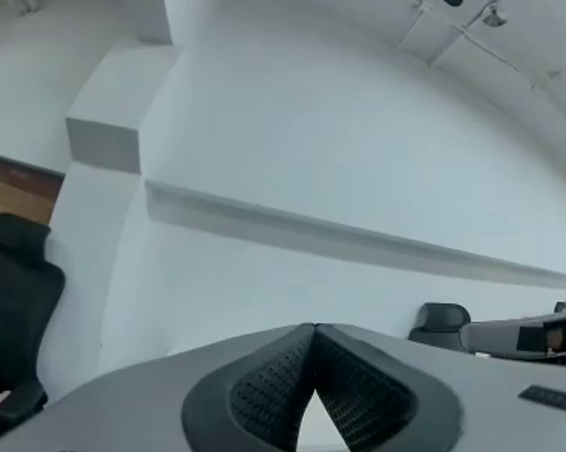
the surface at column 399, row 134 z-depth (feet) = 4.2
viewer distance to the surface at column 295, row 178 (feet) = 3.7
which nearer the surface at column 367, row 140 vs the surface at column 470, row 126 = surface at column 367, row 140
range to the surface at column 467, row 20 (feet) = 3.3
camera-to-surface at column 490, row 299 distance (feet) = 4.1
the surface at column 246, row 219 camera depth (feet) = 3.9
